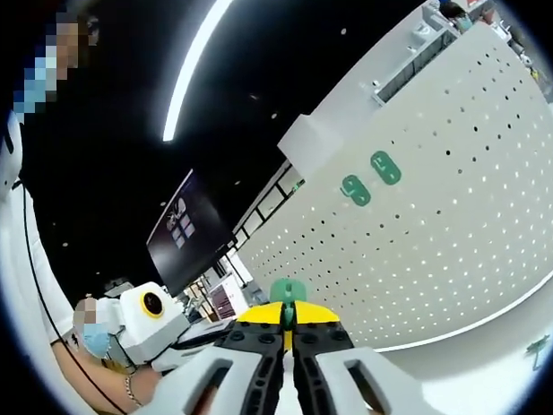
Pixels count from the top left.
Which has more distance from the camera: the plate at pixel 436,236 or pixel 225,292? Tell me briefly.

That's pixel 225,292.

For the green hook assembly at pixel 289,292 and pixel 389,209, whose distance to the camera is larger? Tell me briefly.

I'd go with pixel 389,209.

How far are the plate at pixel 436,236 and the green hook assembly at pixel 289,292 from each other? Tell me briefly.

Around 20.0 cm, point to point.

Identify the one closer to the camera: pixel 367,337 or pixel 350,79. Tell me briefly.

It's pixel 367,337.

